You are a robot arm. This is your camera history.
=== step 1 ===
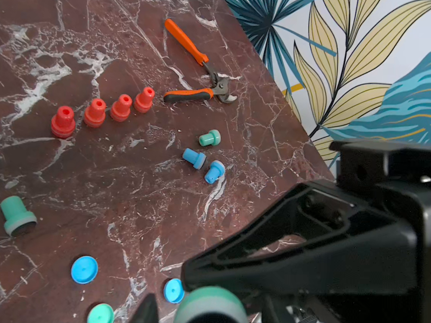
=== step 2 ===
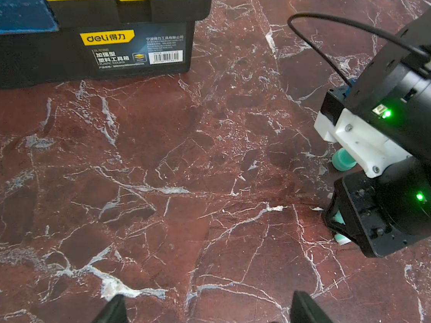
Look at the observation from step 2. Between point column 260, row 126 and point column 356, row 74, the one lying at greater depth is point column 356, row 74.
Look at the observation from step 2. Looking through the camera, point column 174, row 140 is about 0.327m away.
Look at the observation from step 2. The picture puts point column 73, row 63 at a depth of 0.295m.
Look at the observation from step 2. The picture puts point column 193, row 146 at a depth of 0.328m.
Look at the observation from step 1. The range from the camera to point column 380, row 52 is 0.585m.
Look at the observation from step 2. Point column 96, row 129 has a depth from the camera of 0.317m.
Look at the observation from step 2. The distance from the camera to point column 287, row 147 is 0.346m.
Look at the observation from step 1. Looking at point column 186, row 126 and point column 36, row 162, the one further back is point column 186, row 126.
